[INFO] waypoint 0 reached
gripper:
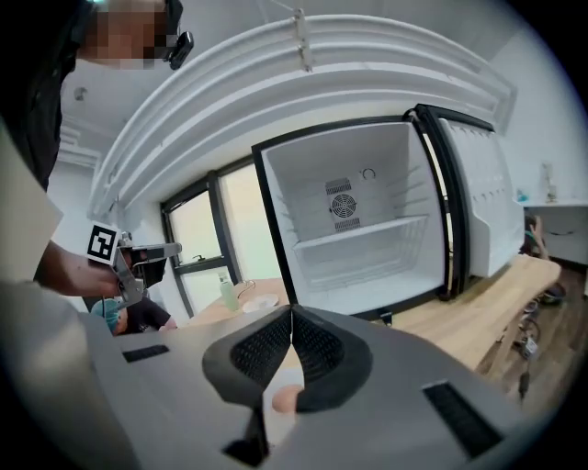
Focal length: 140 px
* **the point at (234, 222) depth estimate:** 125.9 centimeters
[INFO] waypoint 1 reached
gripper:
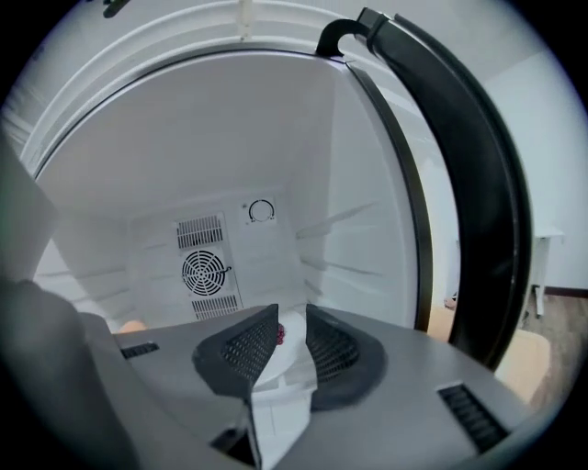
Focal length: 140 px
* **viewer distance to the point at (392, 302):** 6.6 centimeters
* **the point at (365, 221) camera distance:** 8.0 centimeters
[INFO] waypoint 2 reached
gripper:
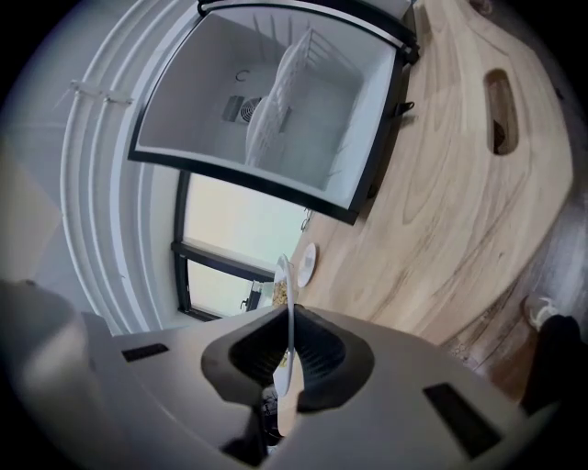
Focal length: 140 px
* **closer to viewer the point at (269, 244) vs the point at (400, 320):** The point at (400, 320)
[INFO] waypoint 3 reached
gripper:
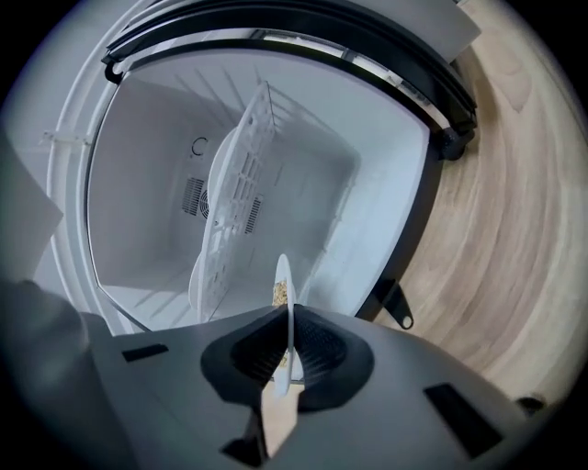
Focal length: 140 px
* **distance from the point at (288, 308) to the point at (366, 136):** 21.2 centimeters
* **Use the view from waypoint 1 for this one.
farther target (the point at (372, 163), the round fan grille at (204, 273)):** The round fan grille at (204, 273)
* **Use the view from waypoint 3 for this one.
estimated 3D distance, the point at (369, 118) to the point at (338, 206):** 15.9 centimeters
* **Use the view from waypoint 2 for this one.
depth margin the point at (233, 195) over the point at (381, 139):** 82.8 centimeters
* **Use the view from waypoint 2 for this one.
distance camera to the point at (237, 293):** 127.2 centimeters
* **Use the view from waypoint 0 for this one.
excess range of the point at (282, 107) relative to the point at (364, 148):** 45.6 centimeters
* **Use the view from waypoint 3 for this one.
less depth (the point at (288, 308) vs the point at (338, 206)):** The point at (288, 308)
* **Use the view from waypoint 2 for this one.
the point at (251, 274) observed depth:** 113.7 centimeters
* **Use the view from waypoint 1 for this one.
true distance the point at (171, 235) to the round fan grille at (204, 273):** 9.7 centimeters
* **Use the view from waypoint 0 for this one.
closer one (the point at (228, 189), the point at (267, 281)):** The point at (267, 281)
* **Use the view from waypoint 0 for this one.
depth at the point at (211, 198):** 118.3 centimeters
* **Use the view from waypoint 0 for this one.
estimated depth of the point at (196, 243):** 132.1 centimeters
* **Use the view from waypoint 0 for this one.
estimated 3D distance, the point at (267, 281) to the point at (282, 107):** 120.0 centimeters
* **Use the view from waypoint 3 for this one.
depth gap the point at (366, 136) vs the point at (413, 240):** 2.7 centimeters
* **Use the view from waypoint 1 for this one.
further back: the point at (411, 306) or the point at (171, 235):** The point at (171, 235)
